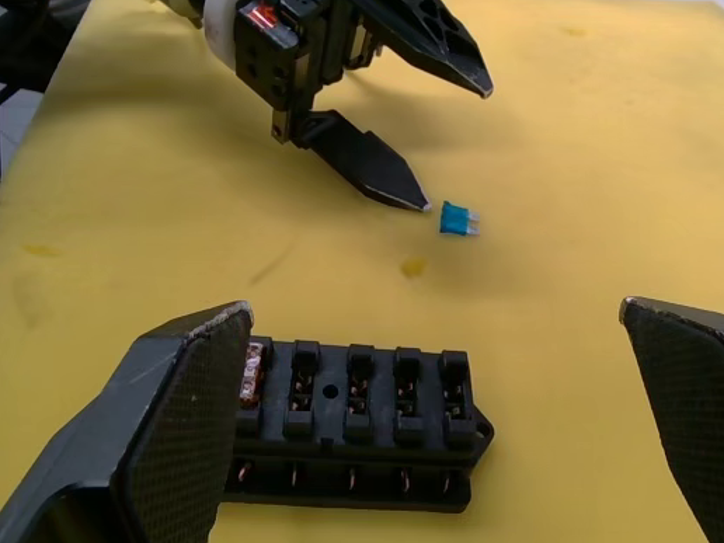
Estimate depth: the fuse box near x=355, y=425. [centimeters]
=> around 15.3 cm
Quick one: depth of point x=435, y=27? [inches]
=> around 9.2 in
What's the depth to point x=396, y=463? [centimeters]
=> around 16.0 cm
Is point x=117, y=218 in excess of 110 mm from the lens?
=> yes
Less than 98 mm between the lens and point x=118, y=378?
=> yes
